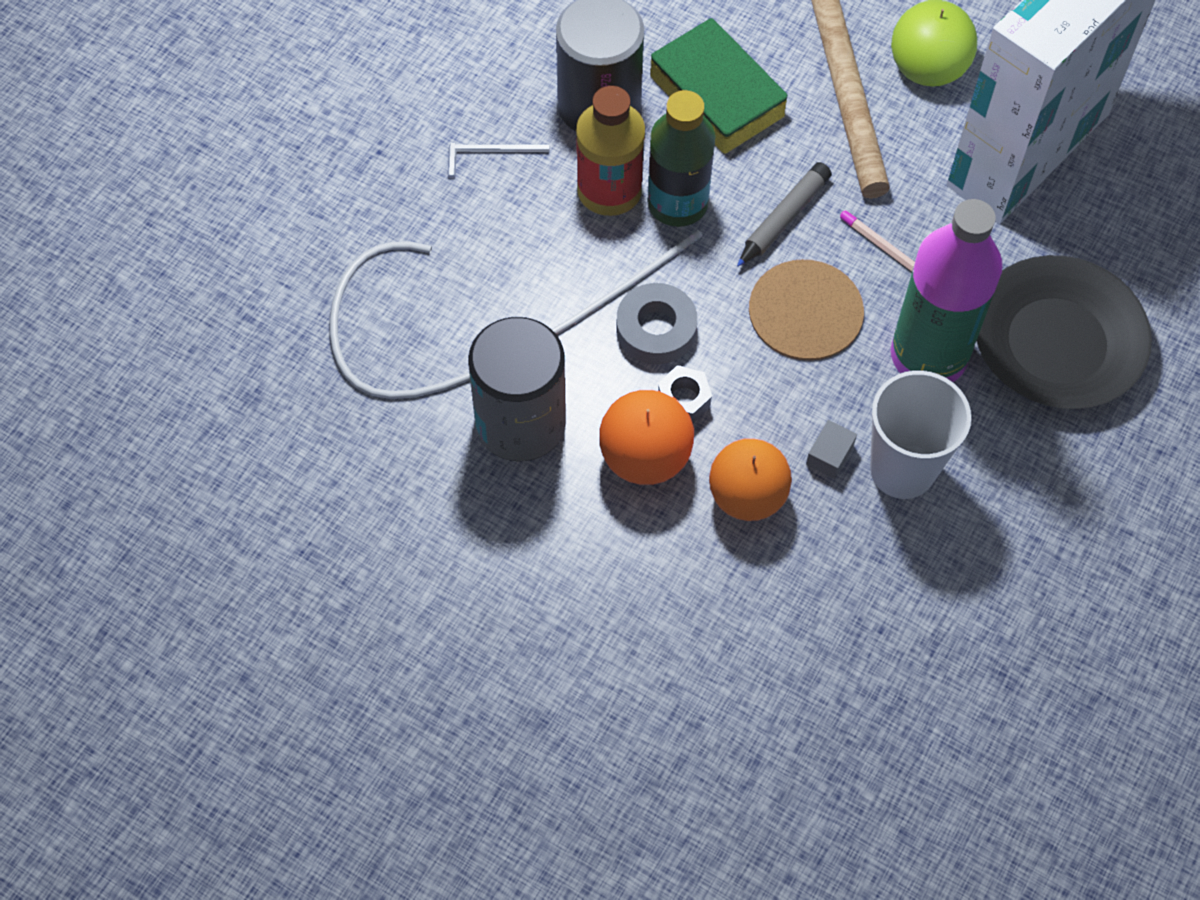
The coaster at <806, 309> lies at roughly 5.2 ft from the camera.
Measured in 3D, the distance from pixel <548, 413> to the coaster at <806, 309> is 0.8 ft.
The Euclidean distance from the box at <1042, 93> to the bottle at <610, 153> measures 1.1 ft.
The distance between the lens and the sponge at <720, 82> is 5.4 ft.
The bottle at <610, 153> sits 5.1 ft from the camera.
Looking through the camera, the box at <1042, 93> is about 4.8 ft away.
